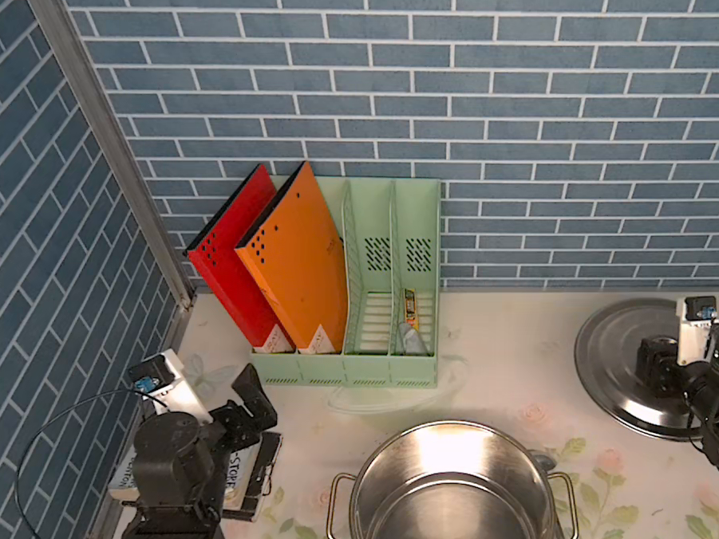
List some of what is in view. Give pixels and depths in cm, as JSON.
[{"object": "stainless steel pot", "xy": [452, 521], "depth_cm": 92.6}, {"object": "green file organizer rack", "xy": [381, 225], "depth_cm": 106.6}, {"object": "red folder", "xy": [215, 255], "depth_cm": 88.7}, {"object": "orange folder", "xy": [291, 256], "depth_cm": 91.7}, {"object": "small booklet in rack", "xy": [413, 343], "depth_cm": 111.9}]
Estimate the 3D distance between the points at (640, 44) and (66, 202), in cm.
89.4
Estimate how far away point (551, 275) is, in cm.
124.7
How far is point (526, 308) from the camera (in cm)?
121.1
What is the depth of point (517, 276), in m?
1.243
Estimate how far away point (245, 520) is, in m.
0.903
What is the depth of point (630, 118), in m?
0.971
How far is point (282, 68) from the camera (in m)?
0.908
